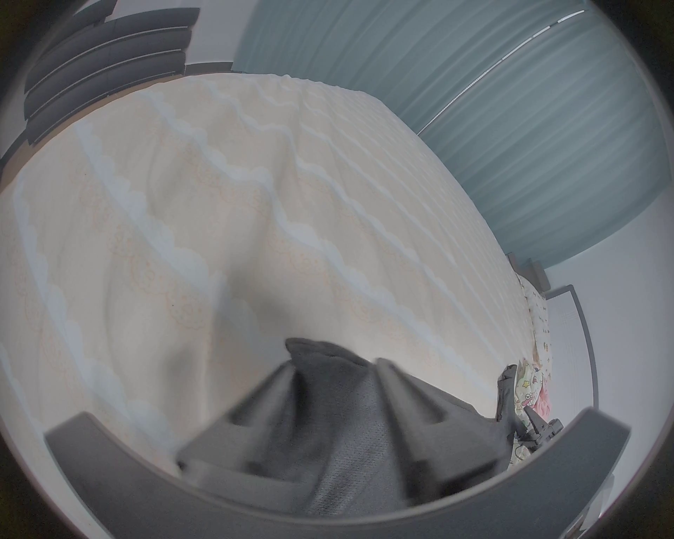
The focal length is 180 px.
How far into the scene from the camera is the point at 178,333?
6.8 centimetres

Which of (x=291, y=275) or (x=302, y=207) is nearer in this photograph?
(x=291, y=275)

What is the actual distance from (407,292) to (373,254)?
50 mm

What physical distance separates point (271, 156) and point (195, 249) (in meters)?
0.11

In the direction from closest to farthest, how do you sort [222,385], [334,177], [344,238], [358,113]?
[222,385] → [344,238] → [334,177] → [358,113]

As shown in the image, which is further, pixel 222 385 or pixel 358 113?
pixel 358 113

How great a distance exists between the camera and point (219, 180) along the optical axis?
0.357 feet

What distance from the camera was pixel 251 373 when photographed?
80 millimetres

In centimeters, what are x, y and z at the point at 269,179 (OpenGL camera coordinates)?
(-5.3, 7.2, -13.2)

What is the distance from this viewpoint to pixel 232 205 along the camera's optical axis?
10.8 centimetres

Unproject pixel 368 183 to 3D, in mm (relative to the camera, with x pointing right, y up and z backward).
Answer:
(42, 112, -221)

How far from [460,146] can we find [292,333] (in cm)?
145.0

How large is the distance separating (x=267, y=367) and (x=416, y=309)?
141 millimetres

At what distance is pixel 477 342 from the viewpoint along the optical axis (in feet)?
0.74

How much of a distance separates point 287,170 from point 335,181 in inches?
2.12

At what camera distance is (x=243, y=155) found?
0.13 m

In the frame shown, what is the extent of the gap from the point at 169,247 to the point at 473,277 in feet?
1.43

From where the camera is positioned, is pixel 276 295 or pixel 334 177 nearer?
pixel 276 295

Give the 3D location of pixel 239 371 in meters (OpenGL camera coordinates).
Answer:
(-0.047, -0.049, -0.076)

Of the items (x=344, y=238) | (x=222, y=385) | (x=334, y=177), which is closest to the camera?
(x=222, y=385)

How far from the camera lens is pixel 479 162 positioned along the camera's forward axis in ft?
3.03

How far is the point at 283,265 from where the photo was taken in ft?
0.37

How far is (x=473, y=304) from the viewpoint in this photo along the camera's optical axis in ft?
0.86
